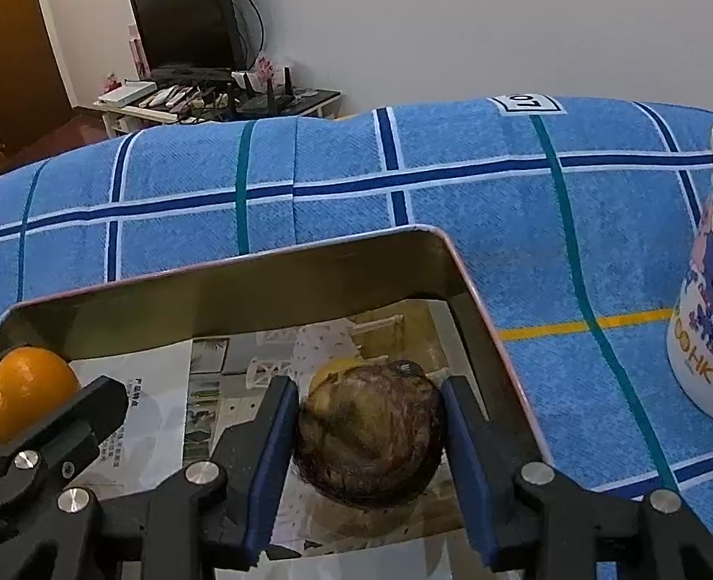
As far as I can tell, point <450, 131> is 8.0 inches from the camera.
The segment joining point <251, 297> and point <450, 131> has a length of 4.8 inches.
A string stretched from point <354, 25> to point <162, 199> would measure 49.4 inches.
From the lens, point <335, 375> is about 4.5 inches away.
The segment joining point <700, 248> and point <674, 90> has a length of 37.2 inches.
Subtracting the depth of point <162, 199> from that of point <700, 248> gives -3.5 inches.
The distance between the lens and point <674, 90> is 28.6 inches.
